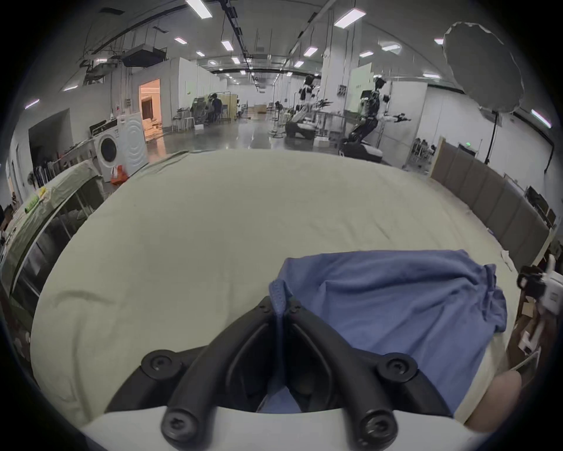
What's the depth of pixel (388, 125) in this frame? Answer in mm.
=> Around 2507 mm.
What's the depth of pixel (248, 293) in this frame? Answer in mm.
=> Around 217 mm.
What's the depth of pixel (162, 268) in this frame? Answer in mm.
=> Around 225 mm.
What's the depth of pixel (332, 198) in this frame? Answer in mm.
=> Around 455 mm.
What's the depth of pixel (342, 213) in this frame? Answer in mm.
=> Around 396 mm.
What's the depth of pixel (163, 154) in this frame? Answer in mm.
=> Around 2460 mm.
